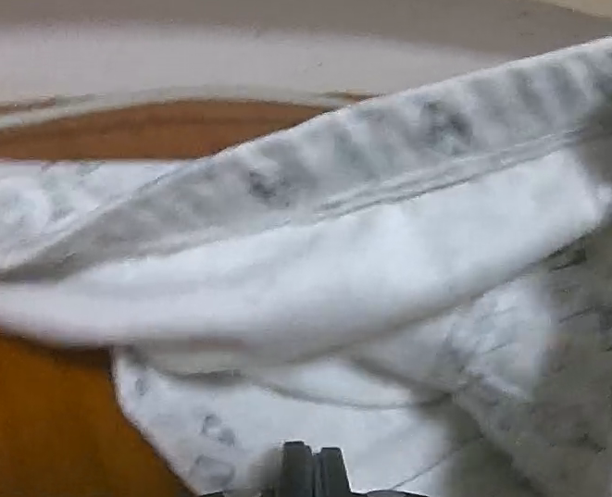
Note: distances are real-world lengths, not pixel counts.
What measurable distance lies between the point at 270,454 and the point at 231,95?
0.734 feet

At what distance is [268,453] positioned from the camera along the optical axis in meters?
0.160

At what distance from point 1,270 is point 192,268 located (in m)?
0.056

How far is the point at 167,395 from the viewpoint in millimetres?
169

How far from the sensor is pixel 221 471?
0.512ft

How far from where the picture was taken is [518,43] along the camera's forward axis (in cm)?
43.7

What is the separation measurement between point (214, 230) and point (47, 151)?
14.6 cm

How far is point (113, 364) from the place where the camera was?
18.1 cm

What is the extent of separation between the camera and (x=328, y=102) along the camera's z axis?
35.9 cm

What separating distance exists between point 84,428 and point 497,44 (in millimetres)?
368

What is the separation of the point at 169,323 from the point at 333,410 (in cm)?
4.7

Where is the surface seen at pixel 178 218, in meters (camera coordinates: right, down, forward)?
(-0.028, -0.007, 0.153)

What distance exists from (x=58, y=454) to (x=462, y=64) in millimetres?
355

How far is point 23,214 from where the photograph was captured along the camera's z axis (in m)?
0.186

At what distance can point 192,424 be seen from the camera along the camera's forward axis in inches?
6.48

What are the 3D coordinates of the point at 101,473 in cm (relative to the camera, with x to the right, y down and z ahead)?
(-4.9, 5.3, 15.4)

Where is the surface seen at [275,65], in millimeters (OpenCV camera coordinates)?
(-16, -98, 362)

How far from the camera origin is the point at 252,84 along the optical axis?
1.187 ft
